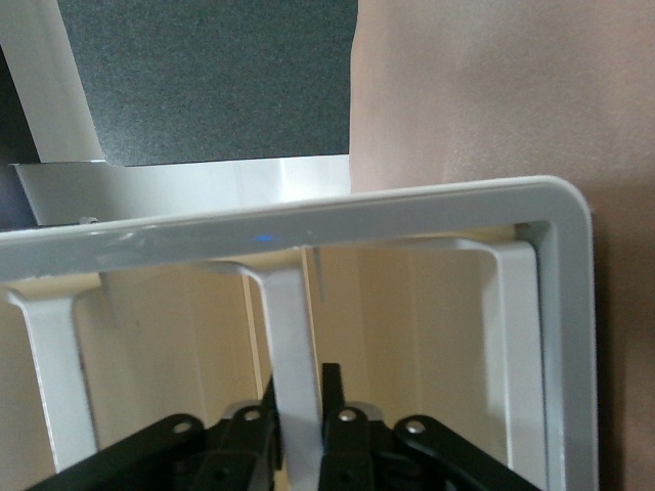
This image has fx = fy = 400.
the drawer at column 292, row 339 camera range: 11.5 cm
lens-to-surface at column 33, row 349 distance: 10.6 cm
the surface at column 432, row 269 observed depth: 21.6 cm
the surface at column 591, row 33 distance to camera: 11.9 cm
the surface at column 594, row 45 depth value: 11.8 cm
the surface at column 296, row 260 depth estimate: 11.2 cm
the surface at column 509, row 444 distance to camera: 12.8 cm
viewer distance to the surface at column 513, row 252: 11.9 cm
